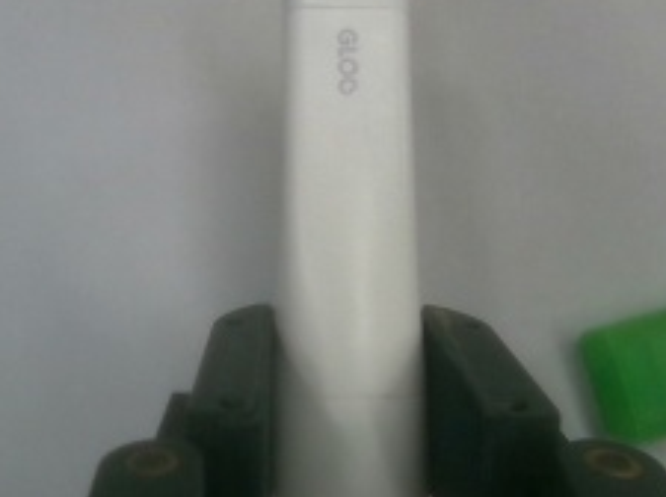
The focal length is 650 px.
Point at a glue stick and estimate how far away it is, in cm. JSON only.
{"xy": [350, 226], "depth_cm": 7.8}
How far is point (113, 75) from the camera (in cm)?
13.4
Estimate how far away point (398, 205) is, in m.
0.08
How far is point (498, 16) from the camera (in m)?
0.14
